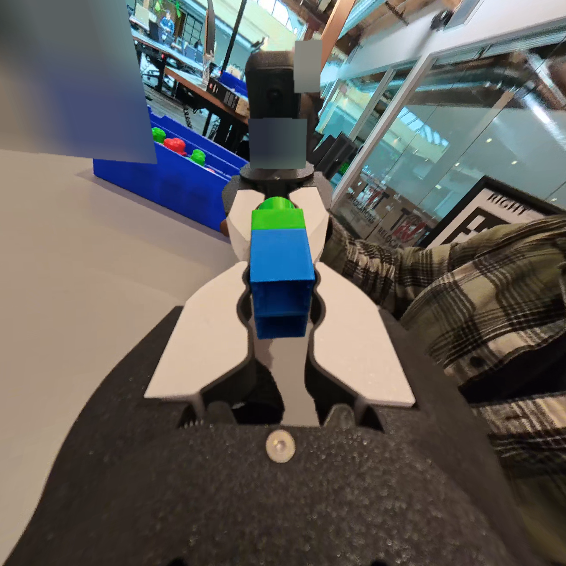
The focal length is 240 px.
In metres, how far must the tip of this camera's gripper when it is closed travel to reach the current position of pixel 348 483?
0.110

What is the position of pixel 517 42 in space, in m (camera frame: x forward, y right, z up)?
(2.143, 2.114, 2.167)

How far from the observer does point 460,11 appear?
272.0 centimetres

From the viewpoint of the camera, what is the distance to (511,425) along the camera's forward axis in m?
0.221

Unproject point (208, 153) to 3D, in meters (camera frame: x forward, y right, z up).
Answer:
(0.553, -0.173, 0.302)

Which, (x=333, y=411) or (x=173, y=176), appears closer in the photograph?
(x=333, y=411)

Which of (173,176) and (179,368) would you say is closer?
(179,368)

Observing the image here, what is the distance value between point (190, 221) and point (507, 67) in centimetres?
396.5

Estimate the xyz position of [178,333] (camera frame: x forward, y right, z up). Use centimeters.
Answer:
(8.0, -3.5, -1.7)

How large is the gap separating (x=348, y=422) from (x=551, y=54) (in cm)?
387.6

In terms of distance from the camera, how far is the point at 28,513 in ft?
0.433

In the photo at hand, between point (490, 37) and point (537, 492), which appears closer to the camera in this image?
point (537, 492)

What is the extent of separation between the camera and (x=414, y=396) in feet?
0.208

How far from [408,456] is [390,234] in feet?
11.419

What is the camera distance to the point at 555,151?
2.026 metres

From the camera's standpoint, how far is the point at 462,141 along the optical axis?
286.8 cm

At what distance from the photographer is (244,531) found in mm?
39

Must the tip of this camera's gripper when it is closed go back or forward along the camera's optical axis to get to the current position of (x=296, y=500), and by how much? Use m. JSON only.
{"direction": "back", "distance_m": 0.101}

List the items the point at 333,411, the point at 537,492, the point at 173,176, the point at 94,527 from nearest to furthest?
1. the point at 94,527
2. the point at 333,411
3. the point at 537,492
4. the point at 173,176

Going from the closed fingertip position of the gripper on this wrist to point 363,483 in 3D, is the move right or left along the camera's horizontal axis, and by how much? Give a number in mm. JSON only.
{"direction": "right", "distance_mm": 16}

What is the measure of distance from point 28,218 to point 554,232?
2.020 feet

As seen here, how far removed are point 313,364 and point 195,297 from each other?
5.5 centimetres

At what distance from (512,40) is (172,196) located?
3.552 m

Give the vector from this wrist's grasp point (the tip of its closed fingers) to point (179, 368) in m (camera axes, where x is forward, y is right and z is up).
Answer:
(-0.075, -0.029, -0.035)

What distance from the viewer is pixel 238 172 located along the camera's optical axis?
0.577 m

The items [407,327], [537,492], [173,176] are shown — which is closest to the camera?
[537,492]

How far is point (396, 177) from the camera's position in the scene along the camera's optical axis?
11.609 feet
